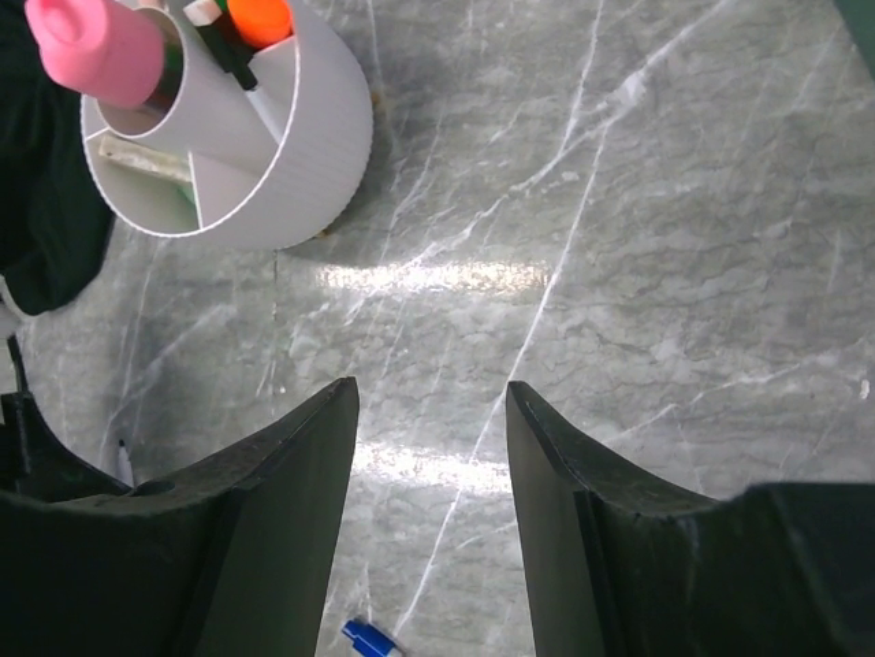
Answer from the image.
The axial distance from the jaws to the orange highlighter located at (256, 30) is 6.8 inches.
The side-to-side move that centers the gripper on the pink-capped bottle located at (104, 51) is 5.3 inches left.
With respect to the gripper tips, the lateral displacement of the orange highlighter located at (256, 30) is 3.2 inches left.
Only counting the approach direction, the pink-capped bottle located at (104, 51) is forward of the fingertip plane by 5.5 inches.
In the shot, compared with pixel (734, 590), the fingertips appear higher.
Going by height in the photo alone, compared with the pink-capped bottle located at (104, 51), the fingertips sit lower.
